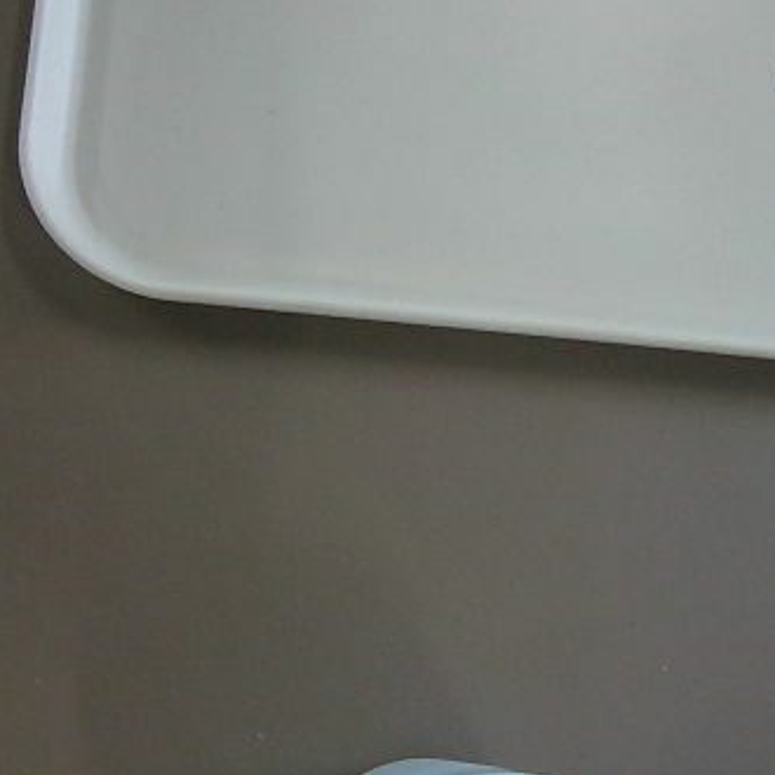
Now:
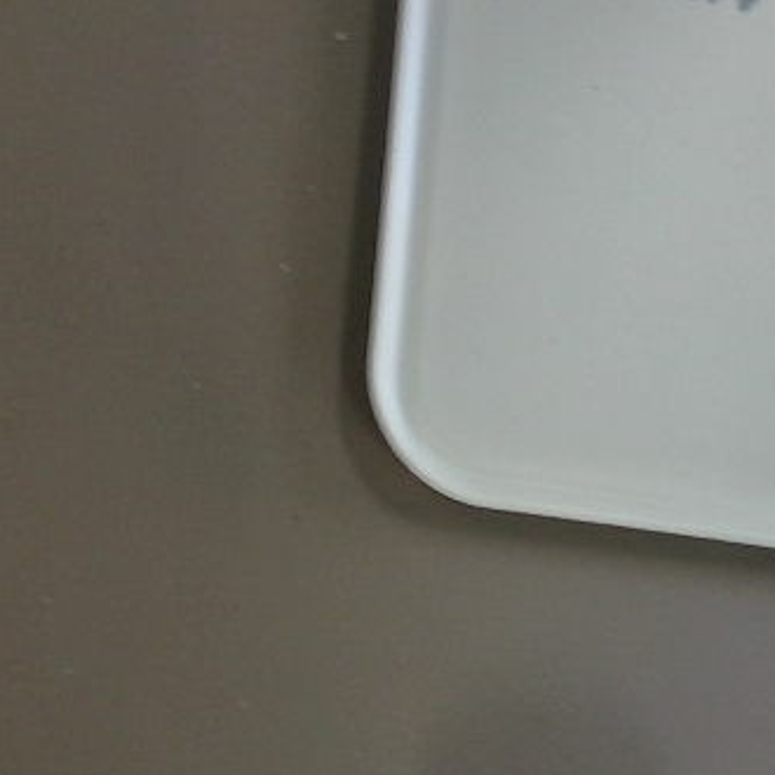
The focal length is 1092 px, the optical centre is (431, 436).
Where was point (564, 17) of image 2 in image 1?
out of view
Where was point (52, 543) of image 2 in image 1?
out of view
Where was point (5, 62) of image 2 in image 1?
out of view
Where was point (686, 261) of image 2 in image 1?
[434, 16]
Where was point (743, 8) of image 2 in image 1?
out of view
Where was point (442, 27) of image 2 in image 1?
out of view
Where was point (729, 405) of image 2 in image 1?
[492, 180]
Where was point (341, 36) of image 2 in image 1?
out of view
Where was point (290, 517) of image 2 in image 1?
out of view
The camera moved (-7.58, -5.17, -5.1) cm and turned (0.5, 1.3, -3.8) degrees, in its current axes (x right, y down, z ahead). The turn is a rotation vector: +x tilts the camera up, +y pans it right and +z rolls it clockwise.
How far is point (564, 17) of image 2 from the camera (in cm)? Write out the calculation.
In image 1: out of view, so can't triangulate
Estimated depth ≈ 33.3 cm
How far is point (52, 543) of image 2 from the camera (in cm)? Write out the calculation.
In image 1: out of view, so can't triangulate
Estimated depth ≈ 28.3 cm
